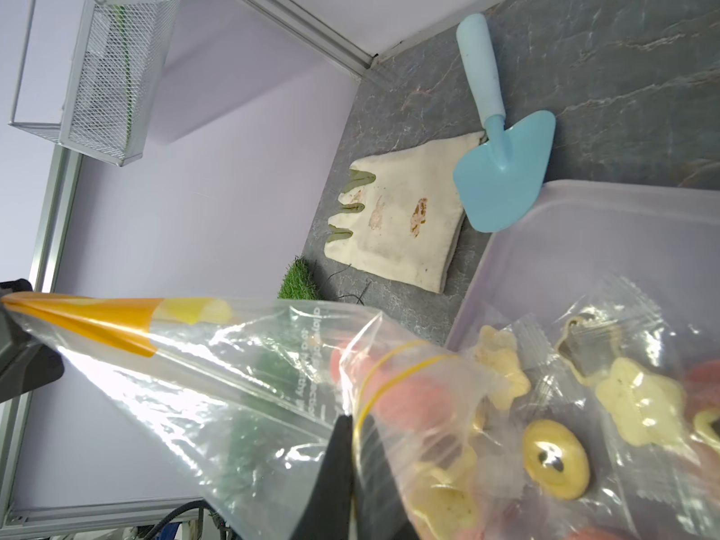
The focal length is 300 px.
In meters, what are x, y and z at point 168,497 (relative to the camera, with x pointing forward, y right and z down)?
(0.708, -0.451, 0.497)

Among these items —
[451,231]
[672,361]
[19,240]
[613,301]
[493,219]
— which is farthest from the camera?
[19,240]

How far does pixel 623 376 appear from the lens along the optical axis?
0.135 m

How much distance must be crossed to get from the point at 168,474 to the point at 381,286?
0.717 meters

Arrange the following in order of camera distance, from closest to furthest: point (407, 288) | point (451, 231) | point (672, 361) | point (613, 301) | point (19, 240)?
point (672, 361), point (613, 301), point (451, 231), point (407, 288), point (19, 240)

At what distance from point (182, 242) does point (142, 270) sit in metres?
0.083

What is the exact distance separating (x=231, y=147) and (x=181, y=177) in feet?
0.331

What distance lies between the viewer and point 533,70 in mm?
226

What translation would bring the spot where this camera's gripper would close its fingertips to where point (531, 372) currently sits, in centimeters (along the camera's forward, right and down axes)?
(7.7, 9.8, 0.5)

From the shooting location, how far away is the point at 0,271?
0.453m

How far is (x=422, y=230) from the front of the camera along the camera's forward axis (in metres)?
0.279

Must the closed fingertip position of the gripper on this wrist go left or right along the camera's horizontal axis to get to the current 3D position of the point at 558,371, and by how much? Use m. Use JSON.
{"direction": "right", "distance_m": 0.106}

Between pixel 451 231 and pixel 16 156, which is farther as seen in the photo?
pixel 16 156

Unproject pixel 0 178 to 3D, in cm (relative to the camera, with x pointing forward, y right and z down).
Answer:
(42.2, -52.8, -12.5)

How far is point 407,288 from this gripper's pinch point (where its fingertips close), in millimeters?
204

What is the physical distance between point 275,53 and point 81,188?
380 millimetres

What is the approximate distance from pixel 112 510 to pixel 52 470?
0.157 m

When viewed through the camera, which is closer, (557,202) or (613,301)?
(613,301)

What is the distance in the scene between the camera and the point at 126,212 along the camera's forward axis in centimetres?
50.2

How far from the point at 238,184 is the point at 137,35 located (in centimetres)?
24.8

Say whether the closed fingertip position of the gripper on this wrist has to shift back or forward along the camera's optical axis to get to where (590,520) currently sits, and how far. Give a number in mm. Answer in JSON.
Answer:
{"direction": "forward", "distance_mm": 43}

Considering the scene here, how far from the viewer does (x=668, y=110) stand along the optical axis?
152mm

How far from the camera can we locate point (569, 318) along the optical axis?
16.4 centimetres

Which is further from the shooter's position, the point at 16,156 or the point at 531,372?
the point at 16,156

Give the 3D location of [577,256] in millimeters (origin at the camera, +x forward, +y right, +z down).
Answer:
(167, 117, -7)

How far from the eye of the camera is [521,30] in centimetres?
24.3

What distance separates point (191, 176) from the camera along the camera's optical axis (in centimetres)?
52.5
